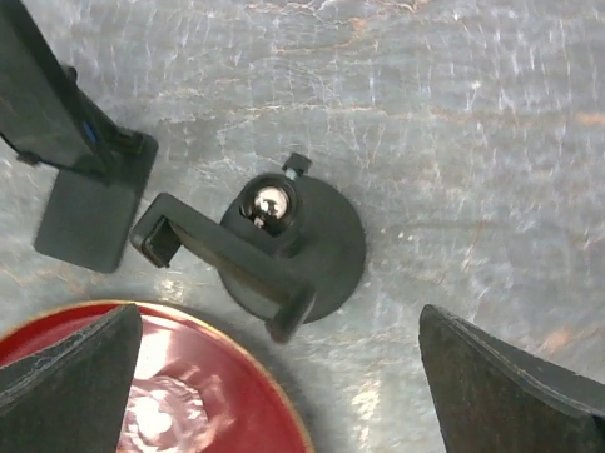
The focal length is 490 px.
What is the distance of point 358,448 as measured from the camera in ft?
1.15

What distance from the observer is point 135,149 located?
0.38 metres

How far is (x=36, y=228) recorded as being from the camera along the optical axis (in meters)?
0.38

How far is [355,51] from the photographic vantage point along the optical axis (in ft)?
1.30

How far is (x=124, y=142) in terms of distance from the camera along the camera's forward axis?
370 mm

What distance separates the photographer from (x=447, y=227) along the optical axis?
1.220 ft

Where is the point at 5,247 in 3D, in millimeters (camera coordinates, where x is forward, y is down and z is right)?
(383, 17, -239)

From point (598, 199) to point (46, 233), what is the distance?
1.384ft

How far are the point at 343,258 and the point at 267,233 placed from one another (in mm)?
161

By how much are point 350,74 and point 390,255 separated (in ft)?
0.48

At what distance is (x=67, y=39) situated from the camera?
1.338ft

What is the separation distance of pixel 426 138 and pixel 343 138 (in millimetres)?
63

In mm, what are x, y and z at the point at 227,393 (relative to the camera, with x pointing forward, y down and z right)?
(356, 124, -56)

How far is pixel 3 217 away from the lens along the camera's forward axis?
1.268 ft

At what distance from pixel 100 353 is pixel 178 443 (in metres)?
0.27

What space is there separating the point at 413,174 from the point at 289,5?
0.563ft

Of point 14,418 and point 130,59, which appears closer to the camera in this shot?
point 14,418

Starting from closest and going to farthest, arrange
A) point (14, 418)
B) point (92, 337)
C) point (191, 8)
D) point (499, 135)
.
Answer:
1. point (14, 418)
2. point (92, 337)
3. point (499, 135)
4. point (191, 8)

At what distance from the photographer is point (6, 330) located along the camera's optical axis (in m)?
0.37

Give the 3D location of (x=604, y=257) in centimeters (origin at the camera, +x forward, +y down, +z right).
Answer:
(36.4, 2.3, 22.2)

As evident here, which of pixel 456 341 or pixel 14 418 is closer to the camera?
pixel 14 418

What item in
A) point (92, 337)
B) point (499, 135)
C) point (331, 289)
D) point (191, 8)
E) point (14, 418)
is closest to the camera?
point (14, 418)

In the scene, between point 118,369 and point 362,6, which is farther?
point 362,6
